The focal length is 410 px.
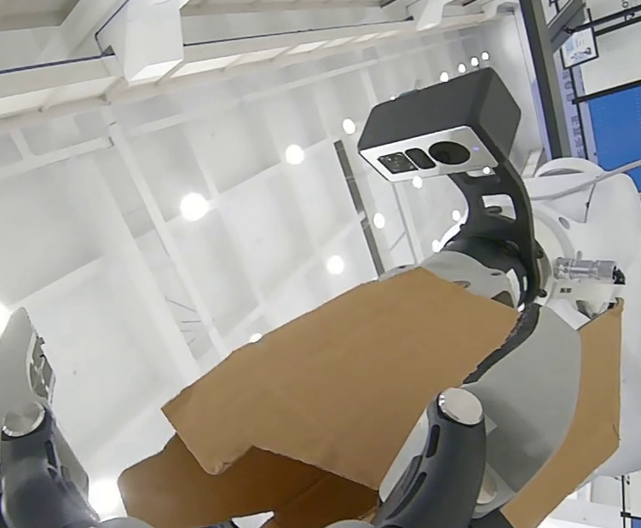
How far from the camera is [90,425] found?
10.340 ft

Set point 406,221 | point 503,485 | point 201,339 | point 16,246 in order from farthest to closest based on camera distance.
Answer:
point 406,221 > point 201,339 > point 16,246 > point 503,485

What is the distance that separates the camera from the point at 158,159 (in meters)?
3.72

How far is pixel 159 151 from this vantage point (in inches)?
146.78

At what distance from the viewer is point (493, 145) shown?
0.647 feet

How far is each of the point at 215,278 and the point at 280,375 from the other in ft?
12.97

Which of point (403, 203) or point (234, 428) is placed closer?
point (234, 428)

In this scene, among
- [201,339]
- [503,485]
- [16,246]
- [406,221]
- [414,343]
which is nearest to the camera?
[503,485]

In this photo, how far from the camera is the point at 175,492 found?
0.468ft

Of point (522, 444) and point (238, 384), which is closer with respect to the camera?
point (522, 444)

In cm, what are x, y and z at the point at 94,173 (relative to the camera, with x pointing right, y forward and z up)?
(-198.3, 330.9, 77.5)

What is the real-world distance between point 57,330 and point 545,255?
12.001 ft

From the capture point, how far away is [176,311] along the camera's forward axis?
3.67m

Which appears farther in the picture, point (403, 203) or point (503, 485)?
point (403, 203)

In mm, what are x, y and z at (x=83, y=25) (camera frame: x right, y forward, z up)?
(-2002, 3216, 2010)

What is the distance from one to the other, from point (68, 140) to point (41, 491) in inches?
156.83

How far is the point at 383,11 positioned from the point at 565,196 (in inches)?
246.32

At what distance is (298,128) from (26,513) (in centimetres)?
506.8

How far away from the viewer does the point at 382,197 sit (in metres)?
5.71

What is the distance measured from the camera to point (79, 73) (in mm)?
3018

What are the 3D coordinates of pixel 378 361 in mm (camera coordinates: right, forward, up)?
(21, 170, -40)

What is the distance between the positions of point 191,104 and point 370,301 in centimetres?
432.8

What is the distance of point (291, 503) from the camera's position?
16.3cm
